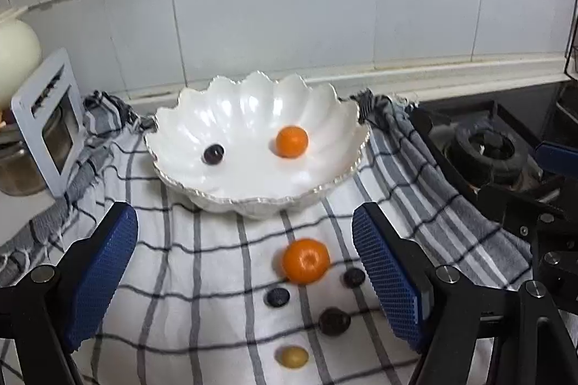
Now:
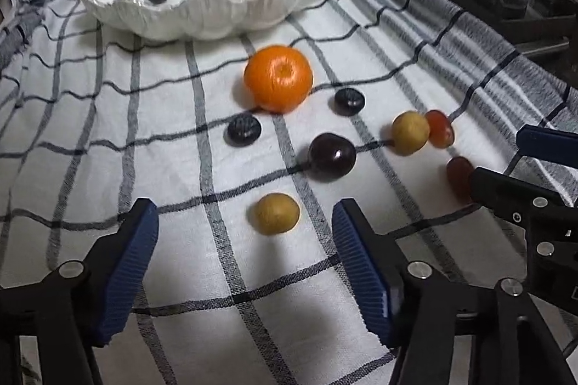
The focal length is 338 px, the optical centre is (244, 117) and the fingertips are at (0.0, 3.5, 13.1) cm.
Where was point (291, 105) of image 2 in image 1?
[312, 280]
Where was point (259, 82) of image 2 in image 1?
[291, 265]
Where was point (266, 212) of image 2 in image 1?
[288, 358]
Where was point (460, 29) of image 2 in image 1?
[453, 210]
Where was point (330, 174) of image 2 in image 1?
[332, 333]
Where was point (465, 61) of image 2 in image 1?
[452, 236]
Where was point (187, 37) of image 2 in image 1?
[239, 213]
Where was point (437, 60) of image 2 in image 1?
[429, 239]
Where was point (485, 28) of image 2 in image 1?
[473, 211]
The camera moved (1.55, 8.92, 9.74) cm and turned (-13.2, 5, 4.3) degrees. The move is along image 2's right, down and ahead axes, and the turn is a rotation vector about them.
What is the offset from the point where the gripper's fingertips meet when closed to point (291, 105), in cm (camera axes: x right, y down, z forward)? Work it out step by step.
Match in image 1: (312, 280)
Lens distortion: too large to triangulate
Depth by eye ≈ 22.1 cm
Right of the camera = (x − centre x) × depth / focal length = (291 − 244) × 22.1 / 338 = 3.1 cm
Down from the camera = (y − centre y) × depth / focal length = (105 − 117) × 22.1 / 338 = -0.8 cm
Offset = (right, down, depth) − fingertips = (3.1, -0.8, 22.1) − (0.0, 3.5, 13.1) = (3.1, -4.3, 9.0) cm
Between the fingers? no
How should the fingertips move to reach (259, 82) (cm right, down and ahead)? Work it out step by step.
Match in image 1: (291, 265)
Lens distortion: too large to triangulate
Depth by eye ≈ 21.6 cm
Right of the camera = (x − centre x) × depth / focal length = (259 − 244) × 21.6 / 338 = 1.0 cm
Down from the camera = (y − centre y) × depth / focal length = (82 − 117) × 21.6 / 338 = -2.2 cm
Offset = (right, down, depth) − fingertips = (1.0, -2.2, 21.6) − (0.0, 3.5, 13.1) = (1.0, -5.7, 8.5) cm
Between the fingers? no
